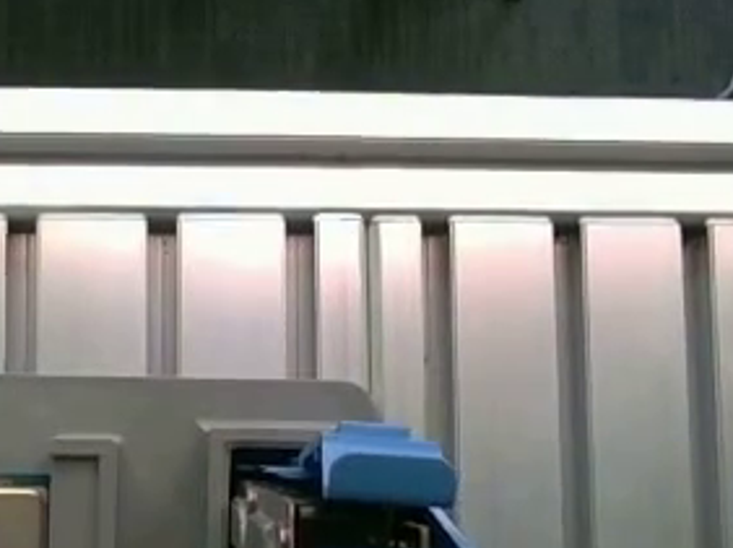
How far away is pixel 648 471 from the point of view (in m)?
0.301

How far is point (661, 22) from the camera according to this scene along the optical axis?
125.4 cm

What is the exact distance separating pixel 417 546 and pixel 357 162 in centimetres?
18.3

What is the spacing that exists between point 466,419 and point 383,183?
0.072 m

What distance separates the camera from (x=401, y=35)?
3.928ft

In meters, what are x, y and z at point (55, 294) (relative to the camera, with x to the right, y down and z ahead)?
(-0.086, 0.006, 0.278)

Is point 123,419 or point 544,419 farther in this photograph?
point 544,419

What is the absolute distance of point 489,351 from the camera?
0.982 feet

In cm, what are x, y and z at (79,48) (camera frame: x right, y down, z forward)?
(-31.8, -24.8, 113.6)

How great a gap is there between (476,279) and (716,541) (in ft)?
0.339

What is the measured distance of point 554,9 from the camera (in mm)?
1234

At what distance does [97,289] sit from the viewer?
0.921ft

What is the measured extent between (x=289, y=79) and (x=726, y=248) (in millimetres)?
896

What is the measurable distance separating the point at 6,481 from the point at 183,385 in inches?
2.08

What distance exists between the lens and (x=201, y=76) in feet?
3.776

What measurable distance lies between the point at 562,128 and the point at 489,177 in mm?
27

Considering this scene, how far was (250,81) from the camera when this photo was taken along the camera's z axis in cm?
115.9

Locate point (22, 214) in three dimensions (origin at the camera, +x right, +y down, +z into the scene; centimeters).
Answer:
(-9.7, -1.7, 28.4)

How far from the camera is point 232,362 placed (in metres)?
0.284
